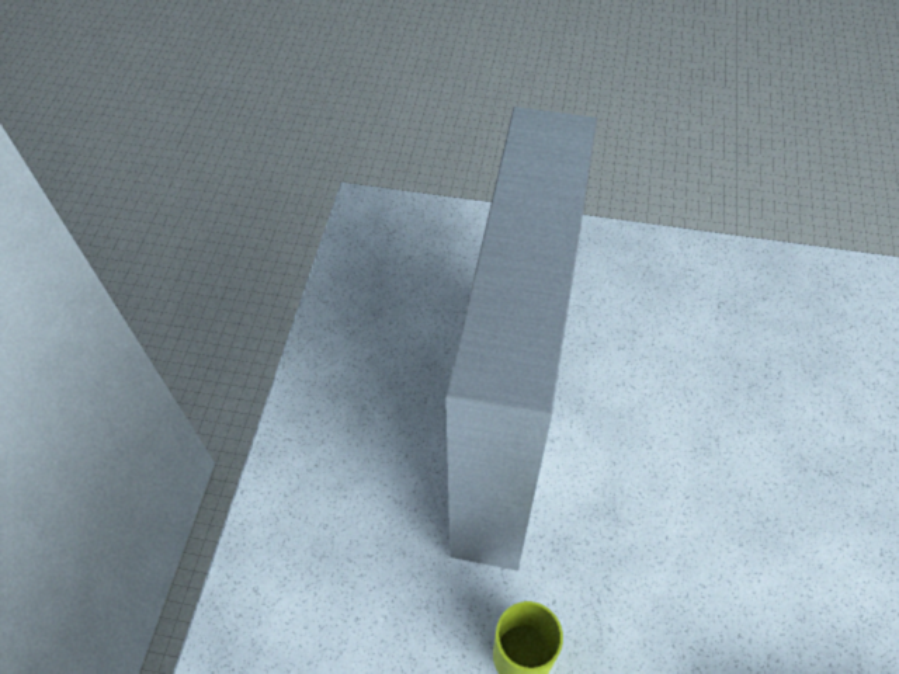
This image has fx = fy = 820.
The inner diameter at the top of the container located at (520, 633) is 3cm.
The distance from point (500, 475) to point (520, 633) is 16cm.
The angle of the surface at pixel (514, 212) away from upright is 90 degrees.
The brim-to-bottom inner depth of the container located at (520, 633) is 5cm.
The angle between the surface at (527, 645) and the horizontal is 0 degrees.
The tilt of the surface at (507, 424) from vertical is 0 degrees.
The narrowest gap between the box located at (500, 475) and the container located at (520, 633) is 3cm.
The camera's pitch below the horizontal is 58 degrees.
